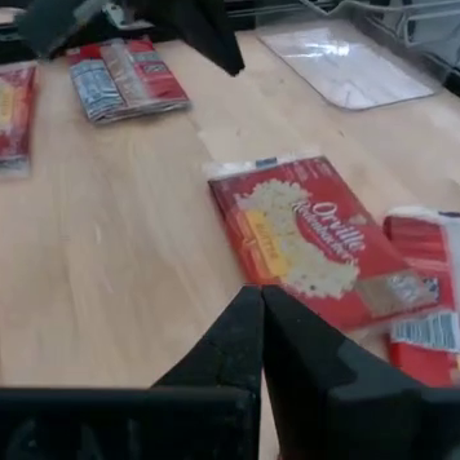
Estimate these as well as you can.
**Name the horizontal side of the gripper, as seen in the picture, where the yellow tag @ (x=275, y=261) is.**
right

**Which side should the gripper move toward to increase its distance from the red packet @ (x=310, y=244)?**
left

**Can you tell me whether moving the gripper 22 centimeters forward would leave its fingertips short of the yellow tag?**
No

